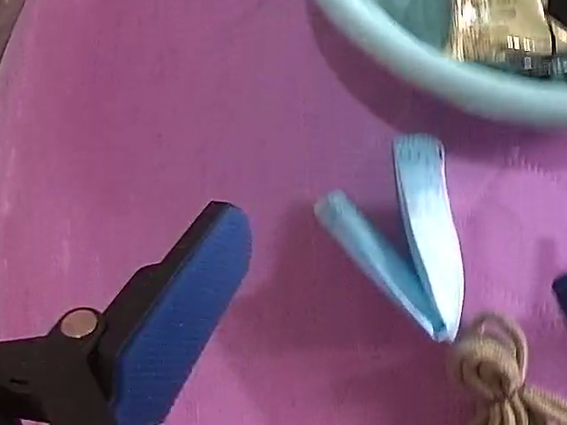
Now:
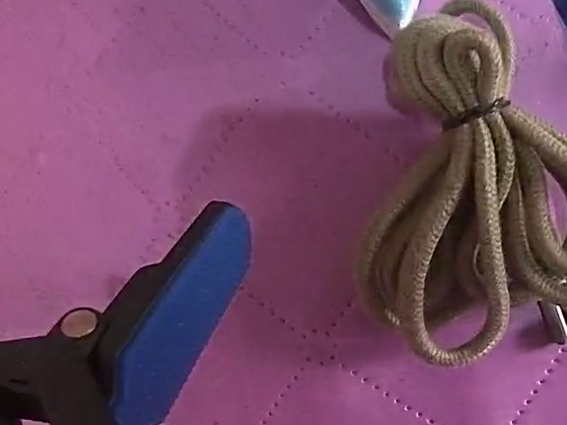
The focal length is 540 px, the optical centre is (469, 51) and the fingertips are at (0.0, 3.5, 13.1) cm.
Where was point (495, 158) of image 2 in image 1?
[515, 423]
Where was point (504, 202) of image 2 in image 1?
out of view
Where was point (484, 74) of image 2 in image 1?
[507, 381]
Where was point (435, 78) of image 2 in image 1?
[475, 383]
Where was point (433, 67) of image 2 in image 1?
[473, 378]
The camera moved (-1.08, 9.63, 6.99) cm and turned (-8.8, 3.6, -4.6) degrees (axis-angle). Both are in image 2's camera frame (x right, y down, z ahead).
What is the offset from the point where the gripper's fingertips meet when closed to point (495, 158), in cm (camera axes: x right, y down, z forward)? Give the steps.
Same point in image 1: (515, 423)
Lens distortion: too large to triangulate
Depth ≈ 13.7 cm
Right of the camera = (x - centre x) * depth / focal length = (495 - 469) * 13.7 / 540 = 0.7 cm
Down from the camera = (y - centre y) * depth / focal length = (158 - 51) * 13.7 / 540 = 2.7 cm
Offset = (right, down, depth) - fingertips = (0.7, 2.7, 13.7) - (0.0, 3.5, 13.1) = (0.7, -0.8, 0.6) cm
Between the fingers? maybe
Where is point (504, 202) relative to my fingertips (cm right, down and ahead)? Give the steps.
Same point in image 1: out of view, so can't triangulate
Depth ≈ 13.5 cm
Right of the camera = (x - centre x) * depth / focal length = (504 - 469) * 13.5 / 540 = 0.9 cm
Down from the camera = (y - centre y) * depth / focal length = (202 - 51) * 13.5 / 540 = 3.8 cm
Offset = (right, down, depth) - fingertips = (0.9, 3.8, 13.5) - (0.0, 3.5, 13.1) = (0.9, 0.3, 0.4) cm
Between the fingers? yes
